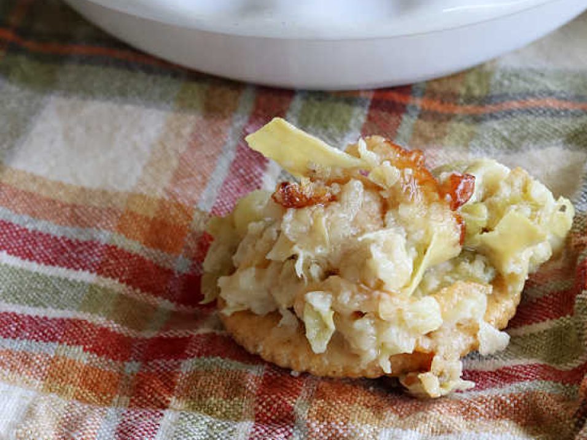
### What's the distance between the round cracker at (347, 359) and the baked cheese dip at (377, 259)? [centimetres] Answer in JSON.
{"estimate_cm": 1.8}

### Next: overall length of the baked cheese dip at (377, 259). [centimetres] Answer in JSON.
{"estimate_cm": 6.0}

